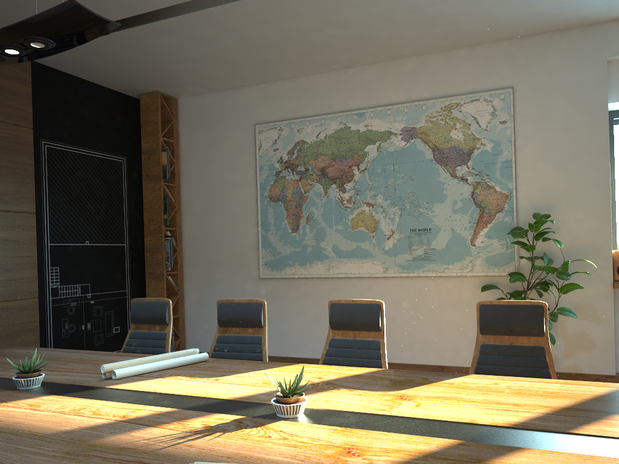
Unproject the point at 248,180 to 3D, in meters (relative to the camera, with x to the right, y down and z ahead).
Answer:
(-0.82, -1.02, 7.21)

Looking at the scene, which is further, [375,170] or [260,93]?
[260,93]

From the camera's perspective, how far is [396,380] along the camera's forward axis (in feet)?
8.64

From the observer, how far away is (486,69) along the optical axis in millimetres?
5953

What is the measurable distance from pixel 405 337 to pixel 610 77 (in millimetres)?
3551

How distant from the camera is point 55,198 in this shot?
628 centimetres

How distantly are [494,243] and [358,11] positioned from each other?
283 centimetres

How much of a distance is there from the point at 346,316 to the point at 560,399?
1.56 metres

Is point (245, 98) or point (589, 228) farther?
point (245, 98)

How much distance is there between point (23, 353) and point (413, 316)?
13.6 feet

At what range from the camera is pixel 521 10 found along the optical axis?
515 centimetres

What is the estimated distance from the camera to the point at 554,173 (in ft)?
18.7

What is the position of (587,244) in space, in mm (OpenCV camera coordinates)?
(2896, -129, 5572)

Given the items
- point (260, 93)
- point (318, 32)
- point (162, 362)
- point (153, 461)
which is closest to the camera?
point (153, 461)

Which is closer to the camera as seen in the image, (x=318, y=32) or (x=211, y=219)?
(x=318, y=32)

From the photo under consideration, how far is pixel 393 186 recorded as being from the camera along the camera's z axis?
638cm

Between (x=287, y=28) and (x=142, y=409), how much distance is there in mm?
4312

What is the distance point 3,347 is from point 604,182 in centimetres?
641

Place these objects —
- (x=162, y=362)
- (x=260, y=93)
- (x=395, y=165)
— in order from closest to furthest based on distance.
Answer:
1. (x=162, y=362)
2. (x=395, y=165)
3. (x=260, y=93)

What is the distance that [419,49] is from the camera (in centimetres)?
605

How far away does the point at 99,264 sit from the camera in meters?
6.86

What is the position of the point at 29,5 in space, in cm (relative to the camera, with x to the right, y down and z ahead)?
(-249, -223, 475)

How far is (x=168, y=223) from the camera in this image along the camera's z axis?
7265 millimetres
